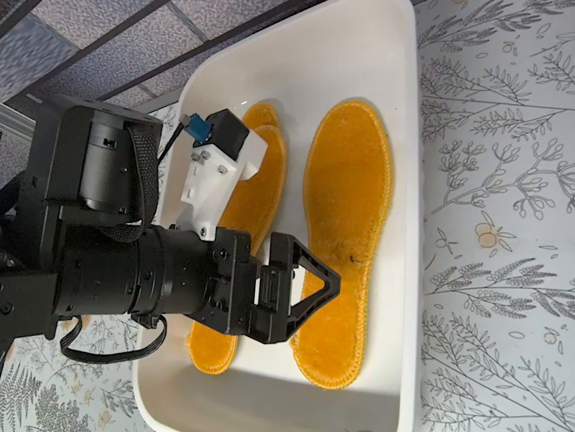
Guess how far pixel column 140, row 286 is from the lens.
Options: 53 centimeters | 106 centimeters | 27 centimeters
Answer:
27 centimeters
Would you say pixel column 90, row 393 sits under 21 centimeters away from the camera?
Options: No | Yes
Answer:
No
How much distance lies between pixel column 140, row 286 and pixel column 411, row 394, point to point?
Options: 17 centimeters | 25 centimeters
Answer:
17 centimeters
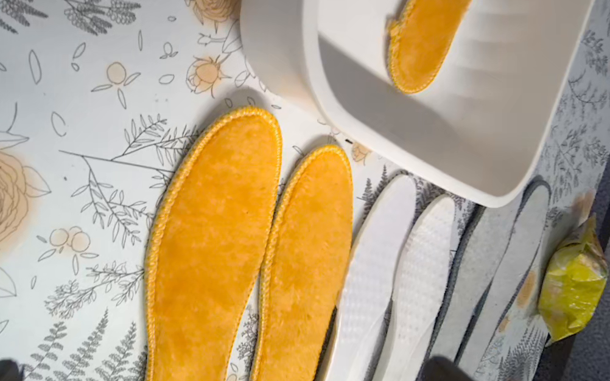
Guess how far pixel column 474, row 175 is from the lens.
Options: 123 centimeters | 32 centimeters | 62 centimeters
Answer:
32 centimeters
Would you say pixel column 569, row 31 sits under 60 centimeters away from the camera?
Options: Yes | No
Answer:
Yes
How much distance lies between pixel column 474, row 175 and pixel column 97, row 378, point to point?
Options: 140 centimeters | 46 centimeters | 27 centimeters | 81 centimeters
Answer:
27 centimeters
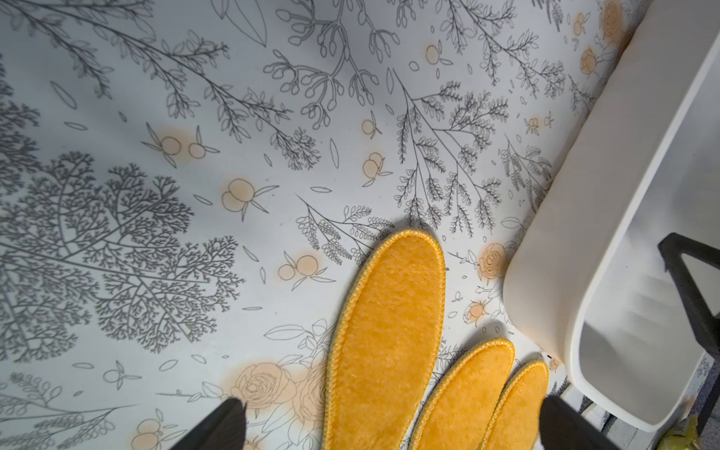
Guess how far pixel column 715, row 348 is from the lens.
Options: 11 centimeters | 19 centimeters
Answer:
19 centimeters
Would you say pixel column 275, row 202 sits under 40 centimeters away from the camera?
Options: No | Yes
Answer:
Yes
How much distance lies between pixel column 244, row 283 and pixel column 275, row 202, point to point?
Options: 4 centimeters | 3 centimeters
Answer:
4 centimeters
